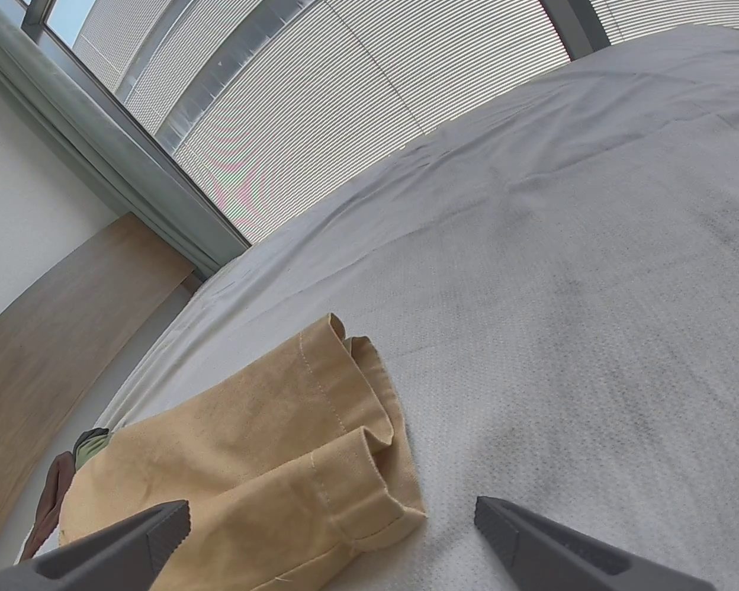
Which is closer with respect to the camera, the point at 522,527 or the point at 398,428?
the point at 522,527

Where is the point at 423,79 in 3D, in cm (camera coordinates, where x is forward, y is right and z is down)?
(84.1, 17.2, -64.5)

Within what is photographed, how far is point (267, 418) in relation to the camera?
0.155 metres

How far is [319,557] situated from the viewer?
3.14 inches

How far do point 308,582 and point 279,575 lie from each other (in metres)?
0.011

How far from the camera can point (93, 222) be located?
3.211 ft

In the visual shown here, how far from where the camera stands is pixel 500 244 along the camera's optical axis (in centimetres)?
19.7

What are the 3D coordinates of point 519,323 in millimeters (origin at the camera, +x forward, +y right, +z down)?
(138, 70, 11)

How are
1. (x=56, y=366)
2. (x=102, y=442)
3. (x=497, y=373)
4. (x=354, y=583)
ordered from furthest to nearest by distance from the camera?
(x=56, y=366)
(x=102, y=442)
(x=497, y=373)
(x=354, y=583)

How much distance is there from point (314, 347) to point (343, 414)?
0.040 meters

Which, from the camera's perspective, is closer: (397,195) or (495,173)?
(495,173)

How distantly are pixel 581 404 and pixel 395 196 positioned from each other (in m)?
0.388

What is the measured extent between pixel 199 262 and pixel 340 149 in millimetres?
731

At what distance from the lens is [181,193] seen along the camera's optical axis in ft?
3.401

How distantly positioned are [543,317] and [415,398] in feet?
0.229

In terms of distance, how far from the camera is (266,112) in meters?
0.939

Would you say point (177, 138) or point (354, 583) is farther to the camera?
point (177, 138)

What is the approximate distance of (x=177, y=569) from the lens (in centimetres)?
8.4

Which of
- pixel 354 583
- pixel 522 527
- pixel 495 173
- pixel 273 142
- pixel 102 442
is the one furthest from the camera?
pixel 273 142

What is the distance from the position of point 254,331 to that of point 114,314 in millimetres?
923

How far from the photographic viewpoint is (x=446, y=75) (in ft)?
2.714

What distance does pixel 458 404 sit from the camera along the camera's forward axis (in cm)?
12.2

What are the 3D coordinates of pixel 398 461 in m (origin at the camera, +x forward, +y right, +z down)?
(0.111, 0.013, 0.065)
